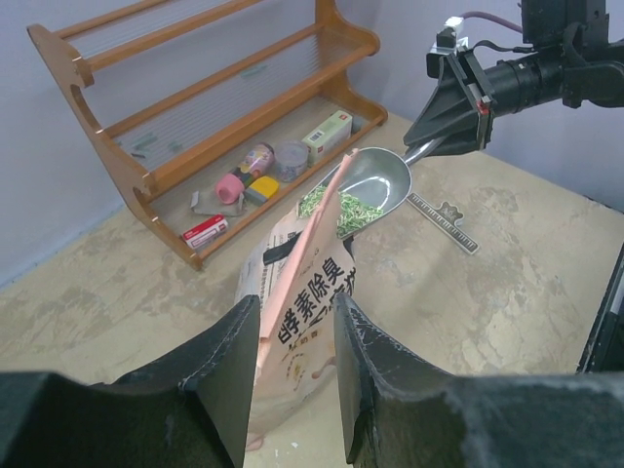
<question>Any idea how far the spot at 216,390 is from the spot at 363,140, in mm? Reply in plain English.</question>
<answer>The spot at 216,390 and the spot at 363,140 are 733mm apart.</answer>
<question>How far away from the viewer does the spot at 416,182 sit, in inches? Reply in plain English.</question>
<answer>The distance between the lens and the spot at 416,182 is 27.4in.</answer>
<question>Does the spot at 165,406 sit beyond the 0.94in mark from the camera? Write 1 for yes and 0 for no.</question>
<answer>1</answer>
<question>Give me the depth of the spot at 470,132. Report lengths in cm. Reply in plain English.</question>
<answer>Along the camera's viewing axis, the spot at 470,132 is 42.4cm out.</answer>
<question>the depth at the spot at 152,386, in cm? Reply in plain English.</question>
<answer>The depth of the spot at 152,386 is 6.3cm.</answer>
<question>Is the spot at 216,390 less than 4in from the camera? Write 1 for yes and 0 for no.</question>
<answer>1</answer>
